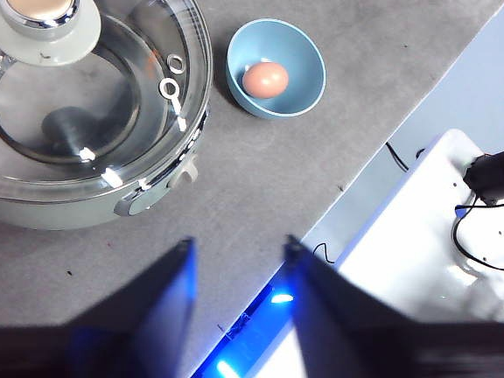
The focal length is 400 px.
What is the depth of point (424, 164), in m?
0.534
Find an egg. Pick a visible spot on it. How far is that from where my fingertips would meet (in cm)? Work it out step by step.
Where the fingertips would meet: pixel (239, 248), depth ~ 13.3 cm
Egg: pixel (266, 78), depth ~ 45.4 cm
Ahead = object depth - fingertip depth = 45.4 - 13.3 = 32.1 cm
Right of the fingertips ~ 3.1 cm
Down from the fingertips ~ -13.0 cm
Total distance = sqrt(ahead**2 + right**2 + down**2) = sqrt(32.1**2 + 3.1**2 + (-13.0)**2) = 34.8 cm
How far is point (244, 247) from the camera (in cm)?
43.7
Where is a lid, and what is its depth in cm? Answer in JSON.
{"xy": [81, 56], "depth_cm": 26.6}
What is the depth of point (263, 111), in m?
0.423
